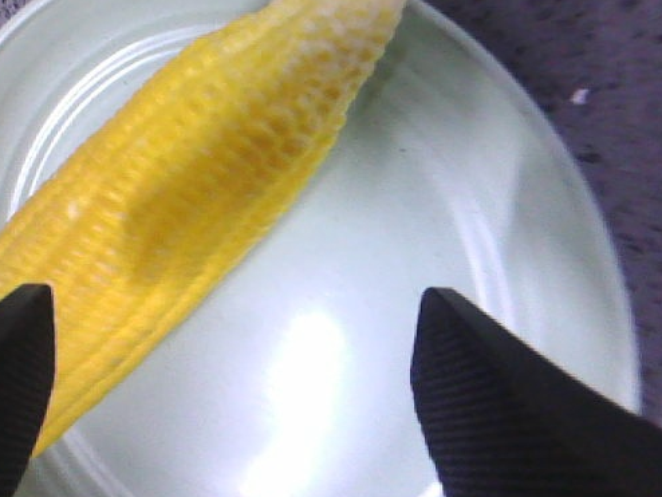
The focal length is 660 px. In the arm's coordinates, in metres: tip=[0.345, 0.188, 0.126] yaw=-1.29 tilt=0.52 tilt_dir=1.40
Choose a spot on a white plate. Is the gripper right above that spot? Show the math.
White plate: at (271, 405)
Where the gripper would land: (322, 264)
Gap right in the picture ≈ -0.012 m
Gap up in the picture ≈ -0.039 m
Picture right, in the arm's axes = (cos(yaw), sin(yaw)) = (cos(-1.29), sin(-1.29)) = (0.277, -0.961)
Picture up, in the arm's axes = (-sin(yaw), cos(yaw)) = (0.961, 0.277)
Move = gap right × picture right + gap up × picture up = -0.012 × (0.277, -0.961) + (-0.039) × (0.961, 0.277) = (-0.041, 0.001) m
New position = tip + move = (0.345, 0.188) + (-0.041, 0.001) = (0.304, 0.189) m
Distance to move = √((-0.041)² + 0.001²) = 0.041 m
Lined up (within 0.02 m)? 0.041 ≥ 0.02, so no
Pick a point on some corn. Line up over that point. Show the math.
Corn: at (161, 202)
Where the gripper would land: (322, 264)
Gap right in the picture ≈ -0.021 m
Gap up in the picture ≈ 0.021 m
Picture right, in the arm's axes = (cos(yaw), sin(yaw)) = (cos(-1.29), sin(-1.29)) = (0.277, -0.961)
Picture up, in the arm's axes = (-sin(yaw), cos(yaw)) = (0.961, 0.277)
Move = gap right × picture right + gap up × picture up = -0.021 × (0.277, -0.961) + 0.021 × (0.961, 0.277) = (0.014, 0.026) m
New position = tip + move = (0.345, 0.188) + (0.014, 0.026) = (0.359, 0.214) m
Distance to move = √(0.014² + 0.026²) = 0.030 m
Lined up before the move (within 0.02 m)? 0.030 ≥ 0.02, so no
